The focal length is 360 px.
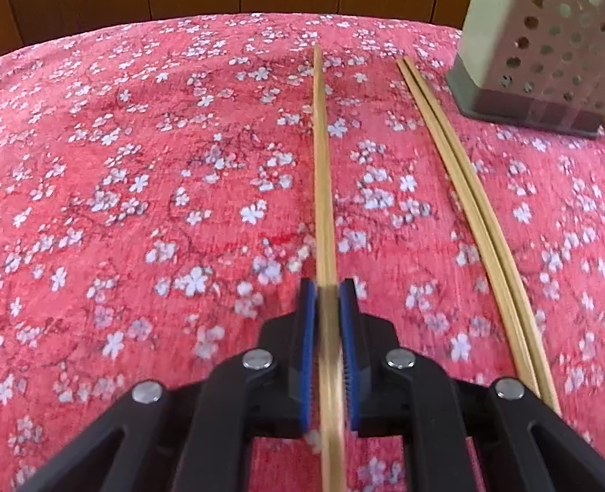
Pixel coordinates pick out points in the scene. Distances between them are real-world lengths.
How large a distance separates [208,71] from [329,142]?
101 mm

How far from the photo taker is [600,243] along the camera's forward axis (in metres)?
0.14

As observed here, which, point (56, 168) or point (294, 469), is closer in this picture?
point (294, 469)

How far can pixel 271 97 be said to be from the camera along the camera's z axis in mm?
197

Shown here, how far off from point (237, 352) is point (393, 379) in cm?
6.3

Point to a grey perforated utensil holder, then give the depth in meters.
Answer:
[558, 23], 0.128 meters

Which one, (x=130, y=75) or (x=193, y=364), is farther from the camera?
(x=130, y=75)

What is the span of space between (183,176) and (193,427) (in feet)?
0.42

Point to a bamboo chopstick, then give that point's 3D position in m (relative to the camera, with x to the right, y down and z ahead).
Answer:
[322,174], at (0.009, -0.032, 0.158)

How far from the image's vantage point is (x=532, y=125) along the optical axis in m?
0.19

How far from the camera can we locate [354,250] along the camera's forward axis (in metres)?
0.14

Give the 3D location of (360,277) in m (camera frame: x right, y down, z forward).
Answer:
(0.022, 0.012, 0.136)

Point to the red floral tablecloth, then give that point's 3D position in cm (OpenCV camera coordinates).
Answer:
[95, 232], at (-9.5, -0.4, 14.3)

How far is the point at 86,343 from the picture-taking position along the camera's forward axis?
0.381 ft

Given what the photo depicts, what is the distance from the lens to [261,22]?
258 millimetres

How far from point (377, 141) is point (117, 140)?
14.5 centimetres

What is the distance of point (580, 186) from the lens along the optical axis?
0.16 m

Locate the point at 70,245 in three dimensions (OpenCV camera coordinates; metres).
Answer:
(-0.107, 0.003, 0.139)

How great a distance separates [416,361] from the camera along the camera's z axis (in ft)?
0.25
